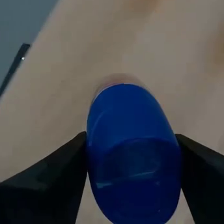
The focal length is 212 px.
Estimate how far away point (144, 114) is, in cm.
9.0
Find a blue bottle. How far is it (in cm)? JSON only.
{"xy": [131, 149], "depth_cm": 7.9}
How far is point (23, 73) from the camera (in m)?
0.192
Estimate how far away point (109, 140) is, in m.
0.082
